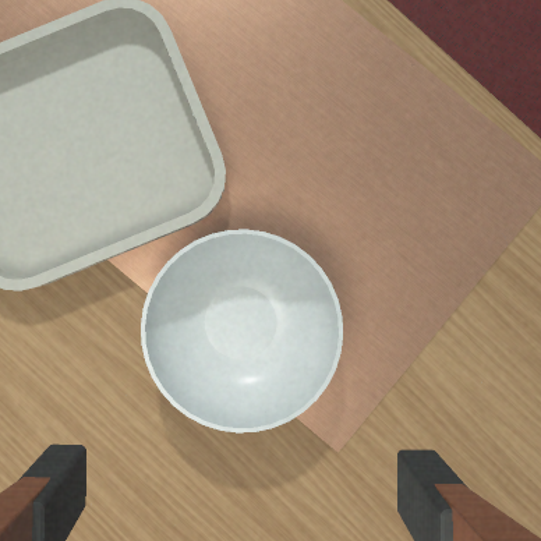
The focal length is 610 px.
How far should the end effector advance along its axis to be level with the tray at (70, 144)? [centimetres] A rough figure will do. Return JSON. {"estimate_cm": 33}
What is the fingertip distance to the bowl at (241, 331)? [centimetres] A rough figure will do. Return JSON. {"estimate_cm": 33}
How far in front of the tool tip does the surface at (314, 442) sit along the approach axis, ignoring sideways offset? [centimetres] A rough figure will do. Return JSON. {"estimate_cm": 33}
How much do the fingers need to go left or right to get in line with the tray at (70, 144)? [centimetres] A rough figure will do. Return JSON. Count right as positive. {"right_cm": -13}
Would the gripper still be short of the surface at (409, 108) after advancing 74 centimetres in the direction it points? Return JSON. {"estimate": false}
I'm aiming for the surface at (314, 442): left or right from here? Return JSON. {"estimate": "right"}
